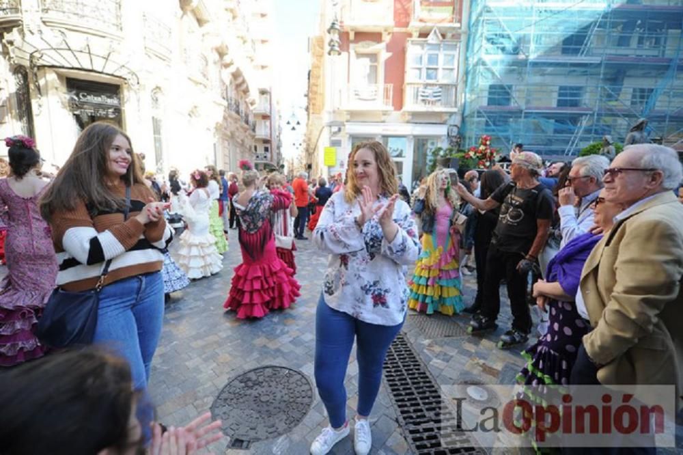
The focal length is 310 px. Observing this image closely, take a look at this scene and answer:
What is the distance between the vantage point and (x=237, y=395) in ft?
8.69

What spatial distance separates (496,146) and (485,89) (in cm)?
273

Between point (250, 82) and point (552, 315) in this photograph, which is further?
point (250, 82)

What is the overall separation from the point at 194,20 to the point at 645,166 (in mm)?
18504

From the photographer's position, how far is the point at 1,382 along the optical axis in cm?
65

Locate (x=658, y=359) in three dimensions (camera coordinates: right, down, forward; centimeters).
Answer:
(155, 65, 151)

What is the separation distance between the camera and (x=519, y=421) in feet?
7.39

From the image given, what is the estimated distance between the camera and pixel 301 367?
304 centimetres

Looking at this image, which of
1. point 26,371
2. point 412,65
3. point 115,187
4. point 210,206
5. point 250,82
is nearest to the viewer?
point 26,371

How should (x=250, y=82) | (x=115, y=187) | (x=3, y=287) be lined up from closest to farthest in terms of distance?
(x=115, y=187), (x=3, y=287), (x=250, y=82)

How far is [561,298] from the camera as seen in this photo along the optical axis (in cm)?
207

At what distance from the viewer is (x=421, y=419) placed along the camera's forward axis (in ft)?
7.88

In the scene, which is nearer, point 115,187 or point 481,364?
point 115,187

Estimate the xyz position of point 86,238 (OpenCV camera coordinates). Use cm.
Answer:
(-134, 6, 163)

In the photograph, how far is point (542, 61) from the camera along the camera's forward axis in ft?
47.2

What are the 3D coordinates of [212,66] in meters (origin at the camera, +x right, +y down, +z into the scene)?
(-7.11, -8.84, 17.02)

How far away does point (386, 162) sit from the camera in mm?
2008

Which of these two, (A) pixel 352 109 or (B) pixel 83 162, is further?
(A) pixel 352 109

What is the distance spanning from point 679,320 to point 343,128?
599 inches

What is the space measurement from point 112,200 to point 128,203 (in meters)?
0.09

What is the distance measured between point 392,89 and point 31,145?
49.6 feet

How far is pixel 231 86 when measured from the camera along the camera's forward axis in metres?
22.2

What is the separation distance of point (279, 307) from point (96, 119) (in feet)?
38.2
